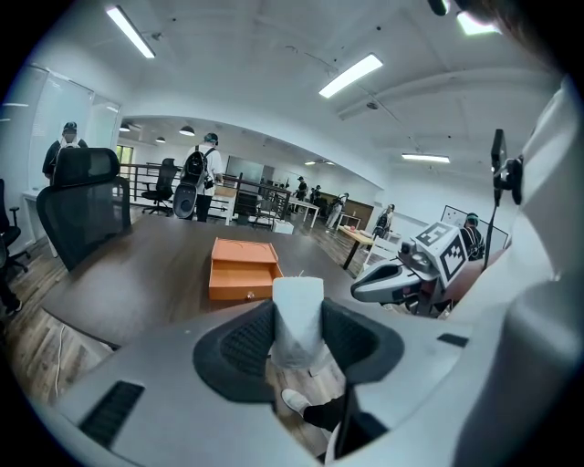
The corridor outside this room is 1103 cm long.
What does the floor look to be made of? It looks like wood or wood-effect planks.
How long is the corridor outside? 1103 cm
distance the white rounded block at (299, 309) and the spot at (272, 121)
Report lengths in metres. 3.617
The white rounded block at (299, 309) is how far from the camera in metres? 0.091
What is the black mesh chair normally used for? It is normally used for sitting on, usually at a desk or table.
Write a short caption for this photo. A gripper holds a white object near an open orange box on a table in a busy open-plan room.
